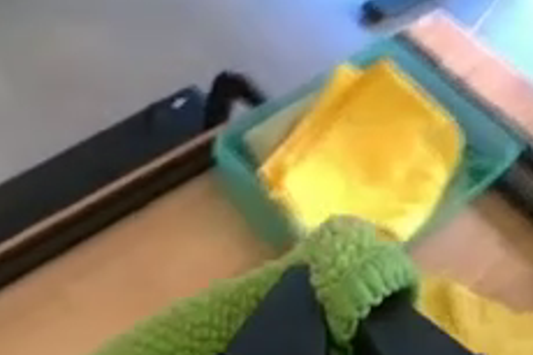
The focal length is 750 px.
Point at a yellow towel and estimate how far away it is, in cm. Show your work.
Location: (362, 163)
Endpoints: (306, 114), (431, 211)
Size in the image = √((431 − 306)² + (211 − 114)²) = 158 px
Real size ≈ 14.2 cm
Depth = focal length × real size ÷ size in the image = 750 × 14.2 ÷ 158 = 67.4 cm
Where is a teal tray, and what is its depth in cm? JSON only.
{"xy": [494, 145], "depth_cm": 72.6}
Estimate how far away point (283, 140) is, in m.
0.67
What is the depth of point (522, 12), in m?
2.37
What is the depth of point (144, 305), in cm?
61.5
